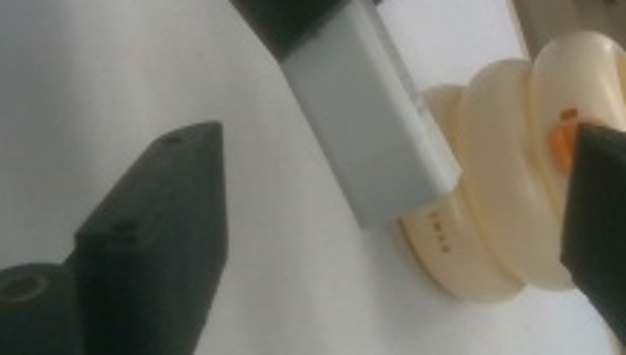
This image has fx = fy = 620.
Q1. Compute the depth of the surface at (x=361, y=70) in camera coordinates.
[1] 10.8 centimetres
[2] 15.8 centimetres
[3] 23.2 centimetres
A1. 1

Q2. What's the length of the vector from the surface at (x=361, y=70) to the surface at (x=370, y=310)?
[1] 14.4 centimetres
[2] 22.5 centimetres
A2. 1

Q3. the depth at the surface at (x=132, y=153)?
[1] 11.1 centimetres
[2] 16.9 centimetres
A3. 2

